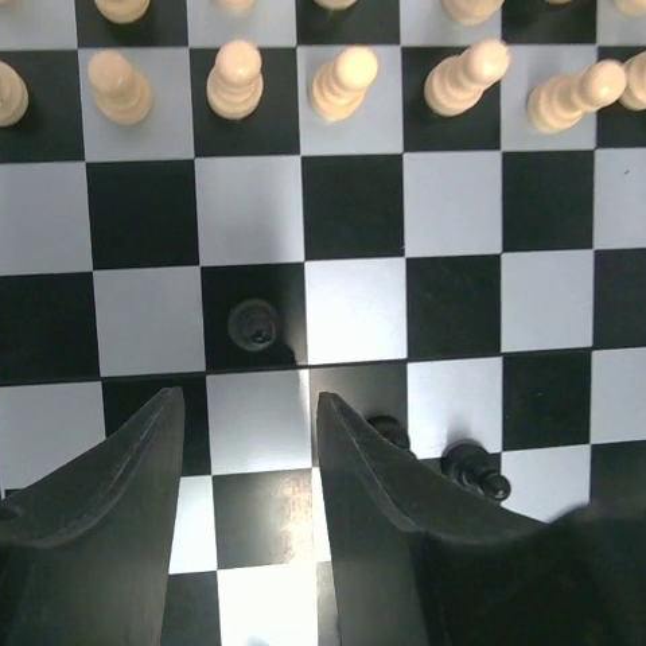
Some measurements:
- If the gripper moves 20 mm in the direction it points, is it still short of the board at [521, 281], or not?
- yes
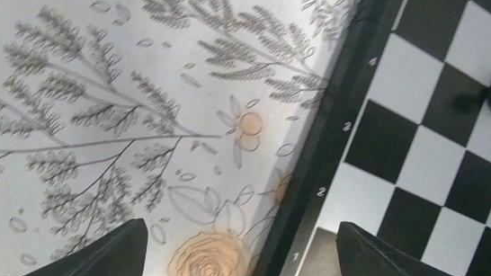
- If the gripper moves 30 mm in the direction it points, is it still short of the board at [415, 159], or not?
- yes
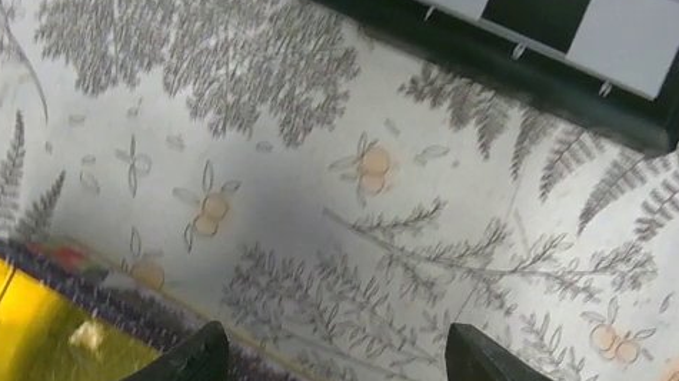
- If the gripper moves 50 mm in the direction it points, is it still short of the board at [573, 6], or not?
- yes
